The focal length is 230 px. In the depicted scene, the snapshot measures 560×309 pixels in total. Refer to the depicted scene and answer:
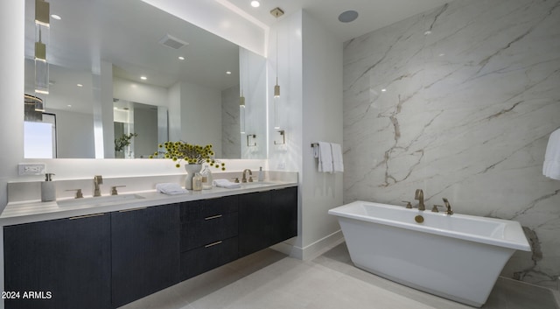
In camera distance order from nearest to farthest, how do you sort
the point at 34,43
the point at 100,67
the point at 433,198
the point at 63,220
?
1. the point at 63,220
2. the point at 34,43
3. the point at 100,67
4. the point at 433,198

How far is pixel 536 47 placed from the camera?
209 centimetres

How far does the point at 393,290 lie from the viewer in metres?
1.99

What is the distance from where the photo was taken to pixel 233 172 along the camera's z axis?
2.63m

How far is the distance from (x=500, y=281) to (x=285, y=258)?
209 cm

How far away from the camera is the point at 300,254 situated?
2.59 meters

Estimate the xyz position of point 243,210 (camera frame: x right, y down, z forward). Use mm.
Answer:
(-330, 509, 2051)

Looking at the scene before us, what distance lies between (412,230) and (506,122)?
1468 millimetres

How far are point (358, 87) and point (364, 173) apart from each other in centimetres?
121

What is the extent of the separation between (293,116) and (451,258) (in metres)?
1.97

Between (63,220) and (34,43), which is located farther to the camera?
(34,43)

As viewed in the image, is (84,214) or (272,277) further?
(272,277)

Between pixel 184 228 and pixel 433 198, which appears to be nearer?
pixel 184 228

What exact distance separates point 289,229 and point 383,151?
1.61m

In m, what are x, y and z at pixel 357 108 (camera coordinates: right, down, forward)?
(1.10, -0.66, 3.20)

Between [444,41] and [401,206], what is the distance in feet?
6.44

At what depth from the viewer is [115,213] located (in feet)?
4.42

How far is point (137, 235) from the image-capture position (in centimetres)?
143

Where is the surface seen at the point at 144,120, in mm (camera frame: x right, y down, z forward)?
(-1240, -313, 2070)

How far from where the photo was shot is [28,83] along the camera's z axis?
1.49 meters

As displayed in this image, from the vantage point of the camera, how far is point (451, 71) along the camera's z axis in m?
2.49

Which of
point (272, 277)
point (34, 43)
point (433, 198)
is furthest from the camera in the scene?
point (433, 198)

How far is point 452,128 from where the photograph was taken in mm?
2482
